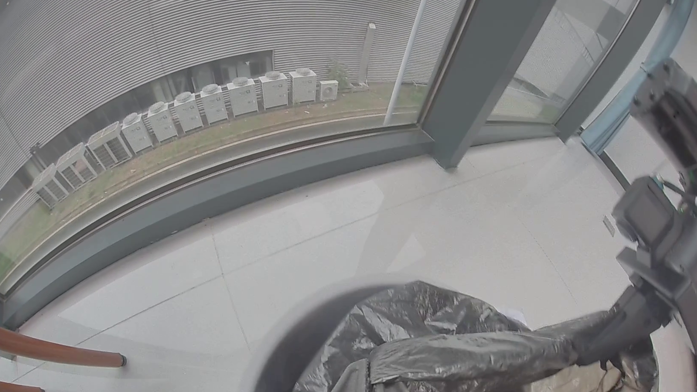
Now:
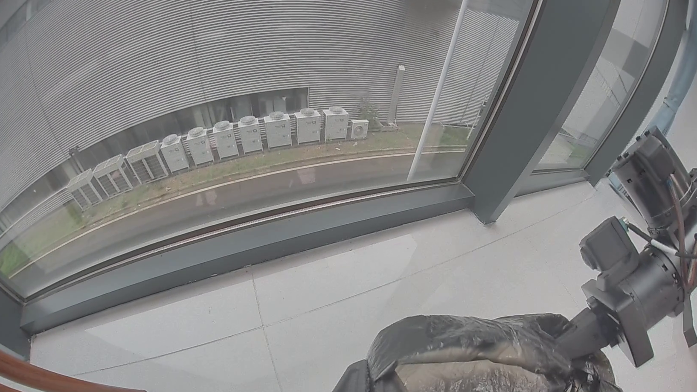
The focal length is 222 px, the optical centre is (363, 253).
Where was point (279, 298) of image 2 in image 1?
[238, 246]
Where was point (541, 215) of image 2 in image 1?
[506, 164]
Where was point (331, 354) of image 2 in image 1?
[290, 295]
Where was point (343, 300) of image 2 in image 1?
[301, 243]
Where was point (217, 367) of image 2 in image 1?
[183, 319]
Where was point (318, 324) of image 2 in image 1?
[276, 268]
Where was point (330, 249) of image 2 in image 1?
[287, 196]
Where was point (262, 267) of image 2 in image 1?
[221, 219]
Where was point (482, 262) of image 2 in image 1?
[442, 204]
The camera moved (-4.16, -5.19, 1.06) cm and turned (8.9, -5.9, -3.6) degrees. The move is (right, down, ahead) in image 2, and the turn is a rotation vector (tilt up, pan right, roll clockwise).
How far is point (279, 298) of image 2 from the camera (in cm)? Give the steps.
Match in image 1: (238, 246)
Lens distortion: too large to triangulate
Depth ≈ 42.1 cm
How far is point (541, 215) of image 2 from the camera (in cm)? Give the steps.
Match in image 1: (506, 164)
Lens distortion: too large to triangulate
Depth ≈ 74.5 cm
